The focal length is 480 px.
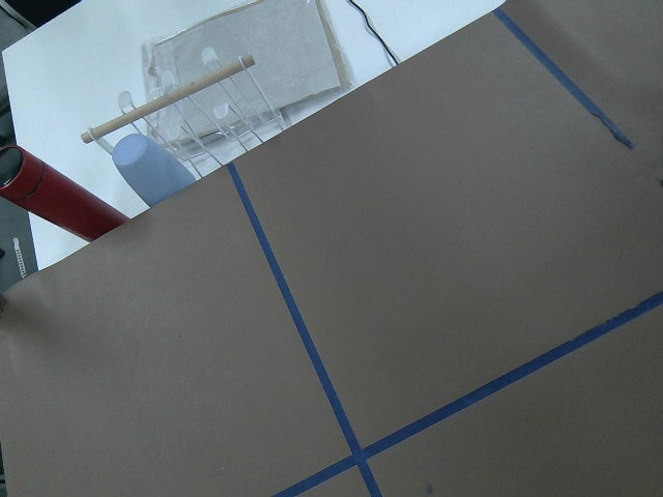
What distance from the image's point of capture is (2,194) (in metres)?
0.591

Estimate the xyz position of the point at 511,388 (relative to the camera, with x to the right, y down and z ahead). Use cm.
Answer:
(17.1, 13.1, 45.9)

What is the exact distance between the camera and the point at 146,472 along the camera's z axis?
1.728 ft

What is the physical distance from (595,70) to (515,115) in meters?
0.103

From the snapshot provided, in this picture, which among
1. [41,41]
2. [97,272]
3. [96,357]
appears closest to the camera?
[96,357]

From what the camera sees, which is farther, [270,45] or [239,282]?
[270,45]

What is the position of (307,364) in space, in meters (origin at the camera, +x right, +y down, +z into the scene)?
(-0.027, 0.123, 0.521)

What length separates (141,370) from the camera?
0.574 metres

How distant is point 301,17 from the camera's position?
0.845 m

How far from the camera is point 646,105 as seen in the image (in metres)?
0.523

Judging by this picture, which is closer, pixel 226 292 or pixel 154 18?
pixel 226 292

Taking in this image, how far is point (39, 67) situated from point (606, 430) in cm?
115.3

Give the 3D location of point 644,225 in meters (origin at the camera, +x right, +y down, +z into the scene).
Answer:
(0.312, -0.026, 0.480)

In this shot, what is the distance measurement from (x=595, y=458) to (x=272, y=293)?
0.357 m

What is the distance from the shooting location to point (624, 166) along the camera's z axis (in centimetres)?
50.6

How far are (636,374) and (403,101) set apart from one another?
0.394m

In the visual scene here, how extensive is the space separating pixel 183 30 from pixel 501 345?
810 mm

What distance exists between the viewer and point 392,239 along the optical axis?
54.7 cm

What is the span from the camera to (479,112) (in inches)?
22.69

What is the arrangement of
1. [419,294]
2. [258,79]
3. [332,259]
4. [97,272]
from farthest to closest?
1. [258,79]
2. [97,272]
3. [332,259]
4. [419,294]

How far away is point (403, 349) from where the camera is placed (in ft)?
1.640

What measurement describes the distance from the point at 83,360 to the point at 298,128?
15.84 inches

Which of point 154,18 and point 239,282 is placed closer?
point 239,282
